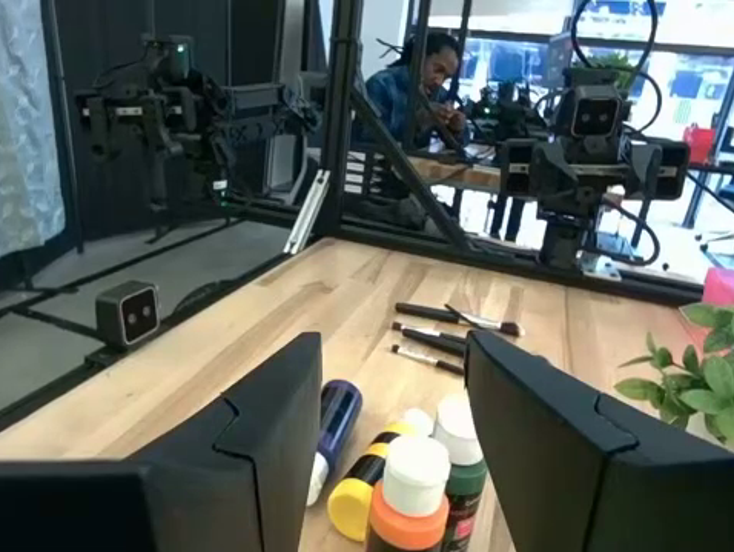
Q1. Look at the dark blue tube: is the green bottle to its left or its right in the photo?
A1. right

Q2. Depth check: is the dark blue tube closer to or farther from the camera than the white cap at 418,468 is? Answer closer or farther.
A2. farther

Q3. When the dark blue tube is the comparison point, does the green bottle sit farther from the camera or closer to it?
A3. closer

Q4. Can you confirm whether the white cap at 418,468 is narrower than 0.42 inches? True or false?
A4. false

